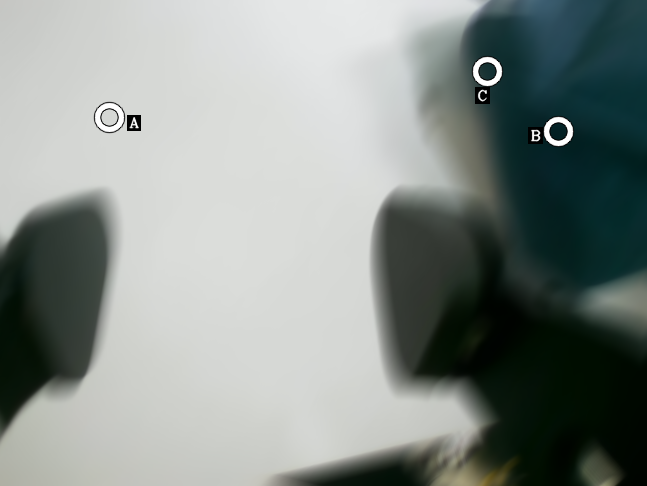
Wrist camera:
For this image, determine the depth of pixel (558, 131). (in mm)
253 mm

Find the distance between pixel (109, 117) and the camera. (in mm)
232 mm

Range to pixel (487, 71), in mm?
254 mm

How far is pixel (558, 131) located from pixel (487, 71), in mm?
48 mm

